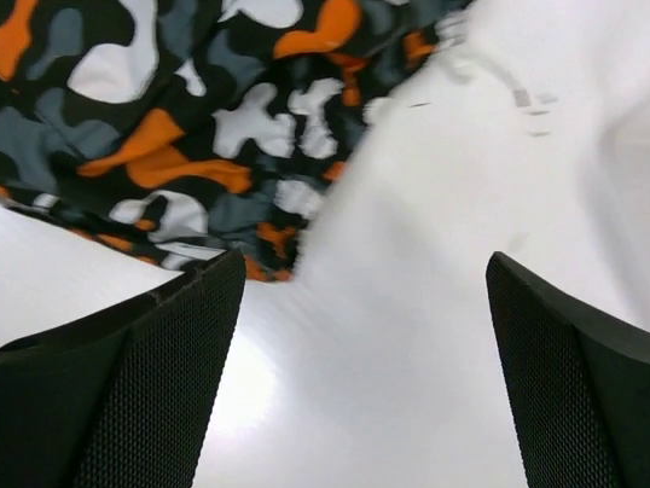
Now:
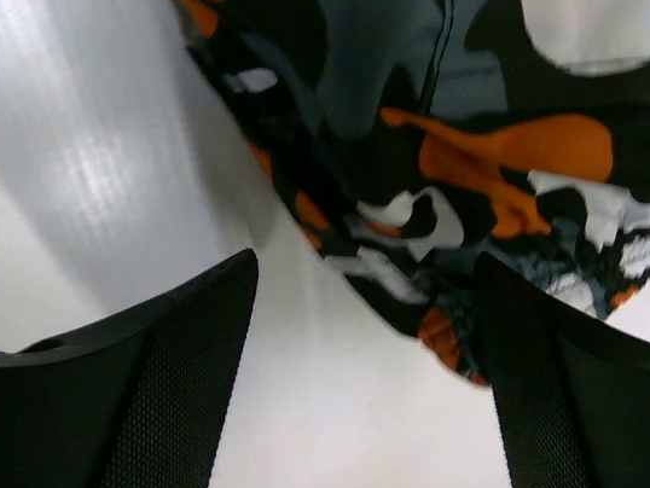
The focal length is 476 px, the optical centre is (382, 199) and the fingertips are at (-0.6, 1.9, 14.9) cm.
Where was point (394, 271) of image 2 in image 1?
[195, 248]
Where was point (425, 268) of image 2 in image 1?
[210, 236]
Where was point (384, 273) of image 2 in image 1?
[192, 252]
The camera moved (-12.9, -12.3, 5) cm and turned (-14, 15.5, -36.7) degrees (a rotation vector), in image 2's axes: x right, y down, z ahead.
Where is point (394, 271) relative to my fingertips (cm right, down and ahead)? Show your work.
Match in image 1: (195, 248)
Lens distortion: small
Corrected for the turn = (195, 248) rotated by (14, -15.5, 36.7) degrees = (72, -57)
Disparity in y = -57 - 271 = -328 px
Pixels from centre = -57 - 199 = -256 px
Depth = (focal length × move down - pixels from centre × move ahead) / disparity = (476 × (-12.3) - (-256) × 5) / (-328) = (-5854.8 - (-1280)) / (-328) = -4574.8 / (-328) = 13.9 cm
Right of the camera = (x - centre x) × depth / focal length = (394 - 382) × 13.9 / 476 = 0.4 cm
Down from the camera = (y - centre y) × depth / focal length = (271 - 199) × 13.9 / 476 = 2.1 cm
From the fingertips = (right, down, depth) - fingertips = (0.4, 2.1, 13.9) - (-0.6, 1.9, 14.9) = (1.0, 0.2, -1.0) cm
Between the fingers? yes
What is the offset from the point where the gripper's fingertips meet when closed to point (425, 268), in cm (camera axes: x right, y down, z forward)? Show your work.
Match in image 1: (210, 236)
Lens distortion: small
Corrected for the turn = (210, 236) rotated by (14, -15.5, 36.7) degrees = (97, -56)
Disparity in x = 97 - 425 = -328 px
Pixels from centre = 97 - 382 = -285 px
Depth = (focal length × move right - pixels from centre × move ahead) / disparity = (476 × (-12.9) - (-285) × 5) / (-328) = (-6140.4 - (-1425)) / (-328) = -4715.4 / (-328) = 14.4 cm
Right of the camera = (x - centre x) × depth / focal length = (425 - 382) × 14.4 / 476 = 1.3 cm
Down from the camera = (y - centre y) × depth / focal length = (268 - 199) × 14.4 / 476 = 2.1 cm
From the fingertips = (right, down, depth) - fingertips = (1.3, 2.1, 14.4) - (-0.6, 1.9, 14.9) = (1.9, 0.2, -0.5) cm
Between the fingers? yes
